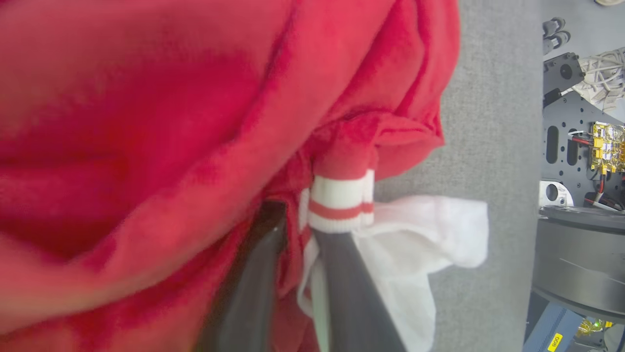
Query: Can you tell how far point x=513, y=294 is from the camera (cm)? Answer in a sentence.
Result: Measured from the camera, point x=513, y=294 is 12.2 centimetres away.
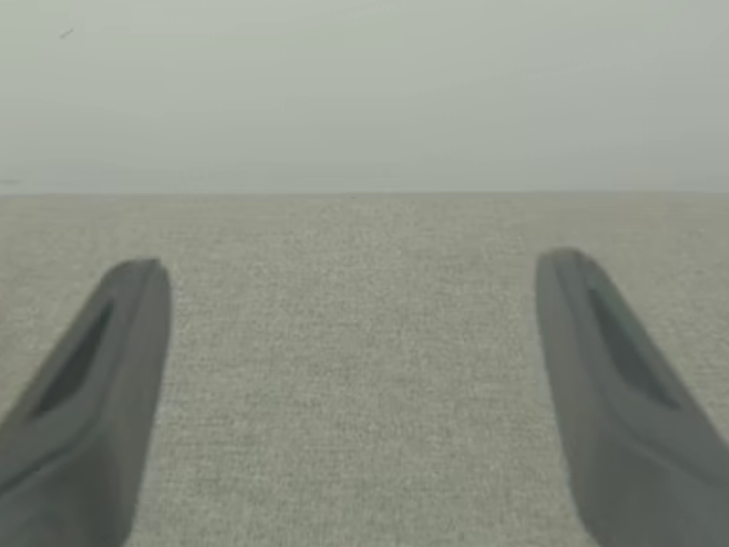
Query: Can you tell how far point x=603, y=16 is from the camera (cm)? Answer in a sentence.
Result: Measured from the camera, point x=603, y=16 is 59.1 centimetres away.
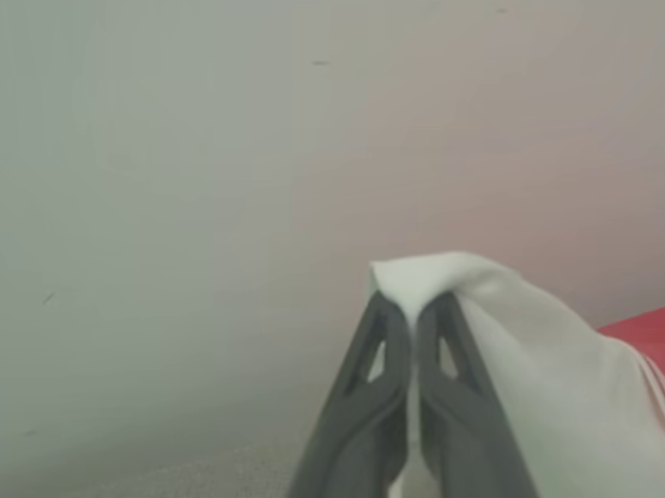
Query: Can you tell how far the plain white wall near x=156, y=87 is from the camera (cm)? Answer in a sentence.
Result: Measured from the camera, the plain white wall near x=156, y=87 is 37.6 centimetres away.
